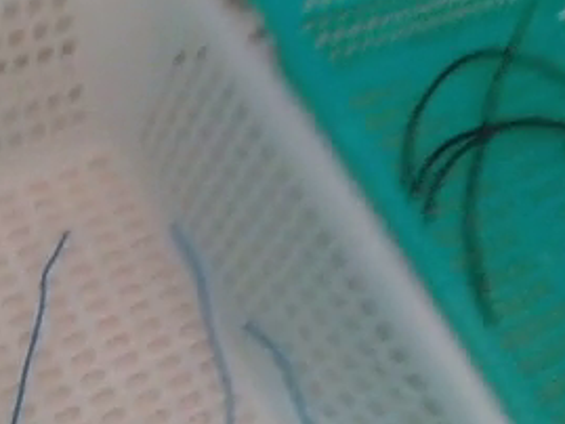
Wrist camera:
Looking through the camera, the spot at pixel (x=248, y=359) is about 36.8 centimeters away.
From the viewpoint of this photo, the spot at pixel (x=387, y=301) is 29.8 centimeters away.
The straight-line distance between the spot at pixel (x=387, y=301) and the spot at pixel (x=335, y=196) is 4.4 centimeters.
The distance separating the spot at pixel (x=232, y=192) and the spot at pixel (x=545, y=202) is roughly 19.4 centimeters.
